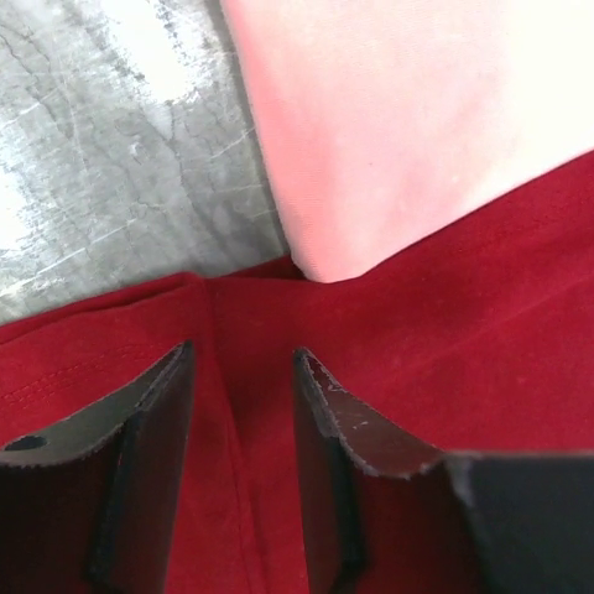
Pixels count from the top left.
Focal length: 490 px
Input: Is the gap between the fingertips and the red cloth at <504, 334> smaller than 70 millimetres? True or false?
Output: False
